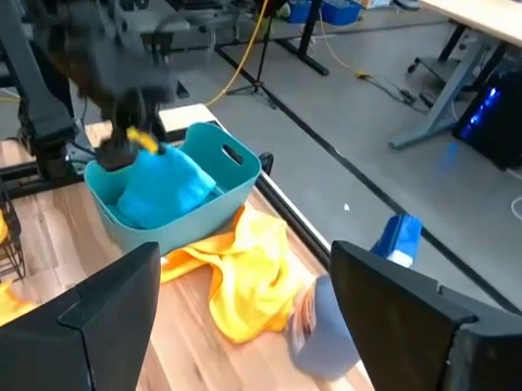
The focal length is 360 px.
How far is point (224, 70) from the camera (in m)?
3.043
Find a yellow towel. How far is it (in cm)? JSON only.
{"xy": [257, 282], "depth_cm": 56.8}
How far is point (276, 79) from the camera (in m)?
3.021
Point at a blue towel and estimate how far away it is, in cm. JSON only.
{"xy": [170, 188], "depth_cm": 57.4}
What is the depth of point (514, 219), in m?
2.106
